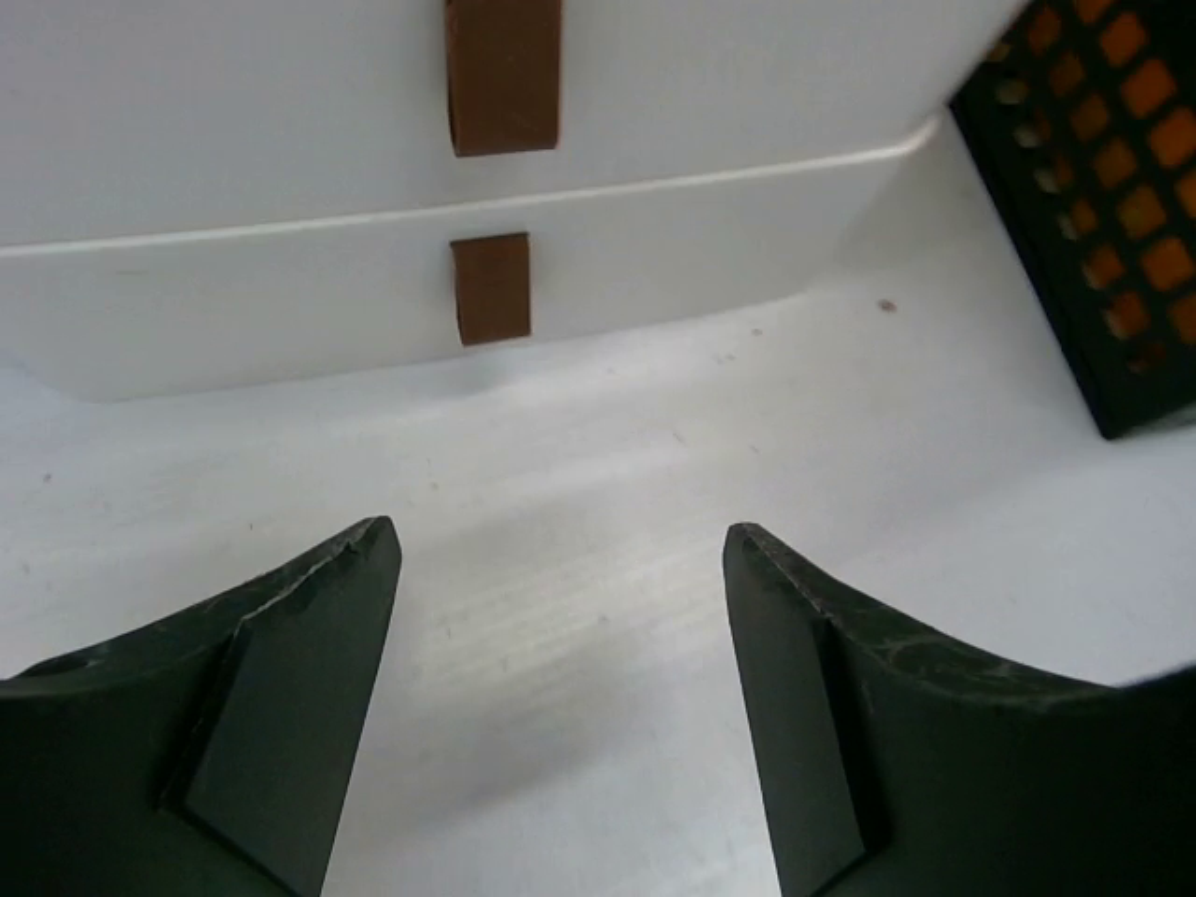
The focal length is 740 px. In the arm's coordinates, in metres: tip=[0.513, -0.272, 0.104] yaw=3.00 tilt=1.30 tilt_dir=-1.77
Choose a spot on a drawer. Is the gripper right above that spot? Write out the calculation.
Drawer: at (156, 116)
Where the gripper would land: (523, 613)
Gap right in the picture ≈ -0.080 m
Gap up in the picture ≈ 0.064 m
Picture right, in the arm's axes = (cos(yaw), sin(yaw)) = (cos(3.00), sin(3.00)) = (-0.990, 0.141)
Picture up, in the arm's axes = (-sin(yaw), cos(yaw)) = (-0.141, -0.990)
Move = gap right × picture right + gap up × picture up = -0.080 × (-0.990, 0.141) + 0.064 × (-0.141, -0.990) = (0.070, -0.075) m
Target = tip + move = (0.513, -0.272) + (0.070, -0.075) = (0.583, -0.347) m
Distance to move = √(0.070² + (-0.075)²) = 0.103 m
Lined up (within 0.02 m)? 0.103 ≥ 0.02, so no
